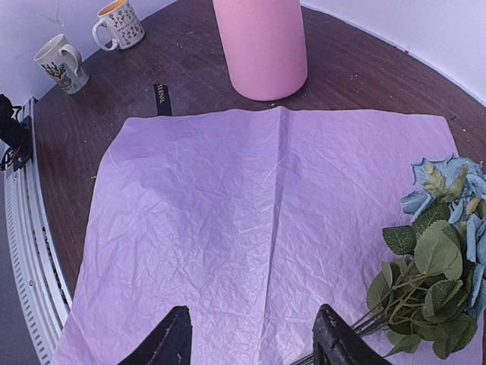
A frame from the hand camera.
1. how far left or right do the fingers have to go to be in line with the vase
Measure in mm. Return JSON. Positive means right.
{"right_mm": 15}
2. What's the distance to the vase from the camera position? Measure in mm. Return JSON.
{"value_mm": 270}
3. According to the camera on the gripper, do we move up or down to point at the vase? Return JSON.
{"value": "up"}
